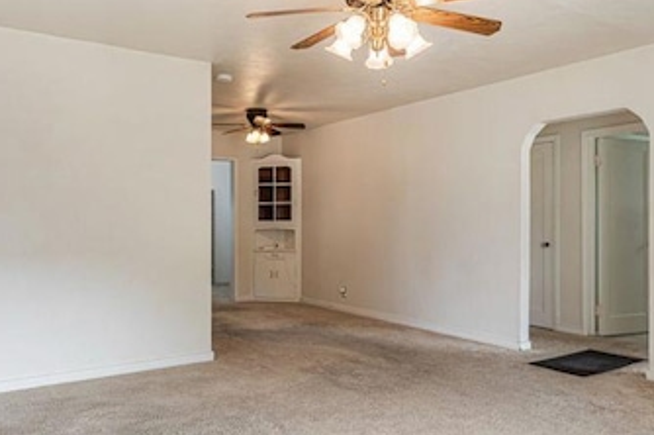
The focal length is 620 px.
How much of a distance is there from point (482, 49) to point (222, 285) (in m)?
6.56

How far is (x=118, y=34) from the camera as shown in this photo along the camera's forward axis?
4026 millimetres

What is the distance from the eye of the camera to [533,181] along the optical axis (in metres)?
6.53

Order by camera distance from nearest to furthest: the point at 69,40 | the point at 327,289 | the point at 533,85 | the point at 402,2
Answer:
1. the point at 402,2
2. the point at 69,40
3. the point at 533,85
4. the point at 327,289

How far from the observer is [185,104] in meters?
4.63

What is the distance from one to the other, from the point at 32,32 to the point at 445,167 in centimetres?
364

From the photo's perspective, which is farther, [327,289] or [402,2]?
[327,289]

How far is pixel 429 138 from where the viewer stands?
6082mm

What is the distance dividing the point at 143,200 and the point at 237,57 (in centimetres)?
123

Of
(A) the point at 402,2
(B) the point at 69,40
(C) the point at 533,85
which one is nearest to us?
(A) the point at 402,2

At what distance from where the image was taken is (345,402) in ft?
12.0

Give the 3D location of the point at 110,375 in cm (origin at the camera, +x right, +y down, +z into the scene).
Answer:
(-150, 109, 426)

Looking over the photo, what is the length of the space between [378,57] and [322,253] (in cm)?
474

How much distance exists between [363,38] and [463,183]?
9.57 ft

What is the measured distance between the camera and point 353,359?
482cm

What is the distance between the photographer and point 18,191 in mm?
3958

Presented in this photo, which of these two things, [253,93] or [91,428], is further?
[253,93]

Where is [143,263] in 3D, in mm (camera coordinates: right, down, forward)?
(-1321, 333, 4447)

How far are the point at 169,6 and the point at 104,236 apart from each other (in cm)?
167

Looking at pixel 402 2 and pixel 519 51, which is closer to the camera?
pixel 402 2

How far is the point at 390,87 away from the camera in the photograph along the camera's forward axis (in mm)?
5541

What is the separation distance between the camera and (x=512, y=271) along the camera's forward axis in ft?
17.2

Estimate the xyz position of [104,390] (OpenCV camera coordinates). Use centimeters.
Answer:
(-141, 110, 389)
